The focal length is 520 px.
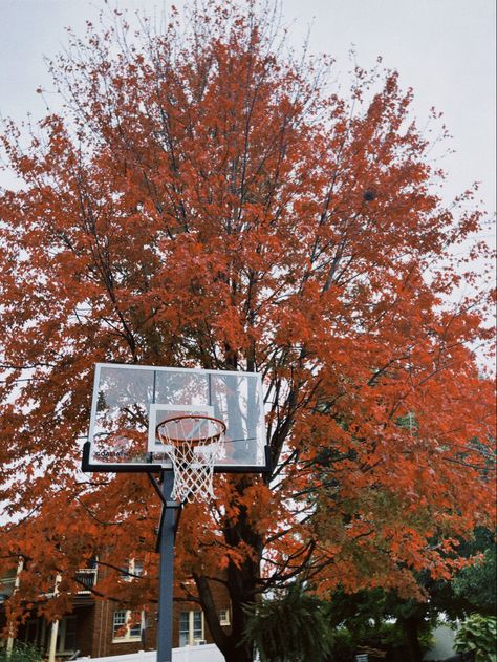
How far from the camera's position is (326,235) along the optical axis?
8.85 meters

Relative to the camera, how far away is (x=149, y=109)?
33.0 feet

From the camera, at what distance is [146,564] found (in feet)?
26.7

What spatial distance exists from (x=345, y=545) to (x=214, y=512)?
2.15m

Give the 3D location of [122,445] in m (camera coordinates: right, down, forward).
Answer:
(-1.72, 1.56, 7.02)

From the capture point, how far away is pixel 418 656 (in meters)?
19.5

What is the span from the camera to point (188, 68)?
1057 centimetres

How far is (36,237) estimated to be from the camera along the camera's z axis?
8750mm

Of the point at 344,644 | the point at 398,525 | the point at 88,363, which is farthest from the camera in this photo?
the point at 344,644

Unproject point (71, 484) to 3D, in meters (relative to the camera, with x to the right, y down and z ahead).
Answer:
(-2.69, 2.33, 7.86)

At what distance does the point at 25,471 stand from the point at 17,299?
275cm

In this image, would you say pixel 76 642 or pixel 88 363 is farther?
pixel 76 642

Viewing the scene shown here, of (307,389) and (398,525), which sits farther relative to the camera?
(307,389)

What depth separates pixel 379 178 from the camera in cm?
924

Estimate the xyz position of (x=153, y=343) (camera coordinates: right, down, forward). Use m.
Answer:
(-1.54, 0.20, 8.35)

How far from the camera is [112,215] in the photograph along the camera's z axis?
8.80 metres

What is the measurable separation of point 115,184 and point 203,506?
5.45 meters

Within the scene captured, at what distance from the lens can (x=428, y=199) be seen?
29.7 feet

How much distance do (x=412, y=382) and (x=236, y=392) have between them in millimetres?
2576

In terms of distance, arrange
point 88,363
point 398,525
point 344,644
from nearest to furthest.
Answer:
1. point 398,525
2. point 88,363
3. point 344,644

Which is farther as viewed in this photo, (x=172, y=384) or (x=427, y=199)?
(x=427, y=199)

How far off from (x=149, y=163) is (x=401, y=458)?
677 centimetres

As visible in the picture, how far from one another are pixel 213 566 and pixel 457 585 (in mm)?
11249
